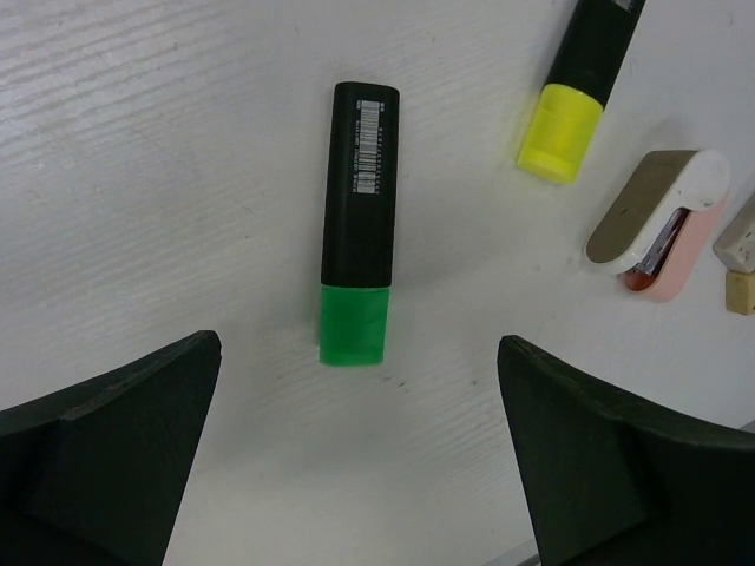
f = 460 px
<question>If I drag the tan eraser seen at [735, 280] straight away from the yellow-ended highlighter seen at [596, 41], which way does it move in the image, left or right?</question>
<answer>right</answer>
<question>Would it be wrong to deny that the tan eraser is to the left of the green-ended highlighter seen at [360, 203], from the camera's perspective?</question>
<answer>no</answer>
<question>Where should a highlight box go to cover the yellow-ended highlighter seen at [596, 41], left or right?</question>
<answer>right</answer>
